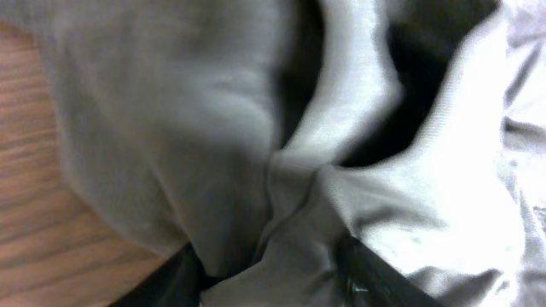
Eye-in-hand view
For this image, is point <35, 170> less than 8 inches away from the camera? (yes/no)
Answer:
Yes
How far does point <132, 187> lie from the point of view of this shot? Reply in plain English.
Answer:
4.0 inches or so.
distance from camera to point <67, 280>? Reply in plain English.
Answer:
Looks like 4.0 inches.
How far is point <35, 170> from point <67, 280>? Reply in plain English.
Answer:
About 1.7 inches apart.
